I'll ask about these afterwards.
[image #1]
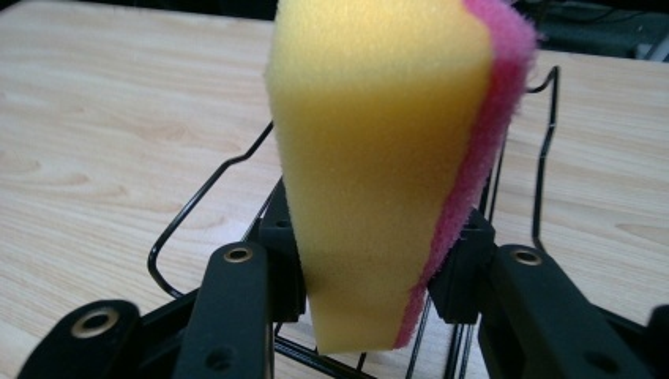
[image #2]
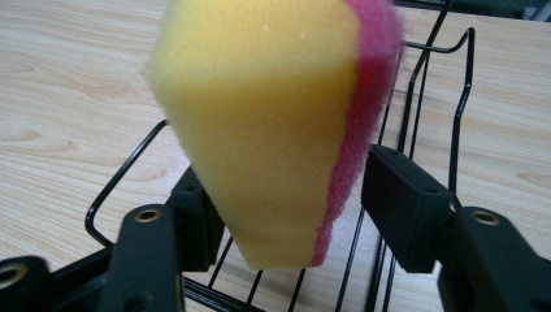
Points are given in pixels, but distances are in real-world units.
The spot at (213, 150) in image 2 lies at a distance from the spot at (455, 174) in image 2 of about 4.8 inches.
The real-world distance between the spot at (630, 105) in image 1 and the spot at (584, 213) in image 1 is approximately 4.5 inches.
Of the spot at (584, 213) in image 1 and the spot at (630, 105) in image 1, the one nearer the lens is the spot at (584, 213) in image 1.
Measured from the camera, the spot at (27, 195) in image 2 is 7.6 inches away.
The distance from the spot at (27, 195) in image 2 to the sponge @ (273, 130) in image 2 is 9.0 inches.
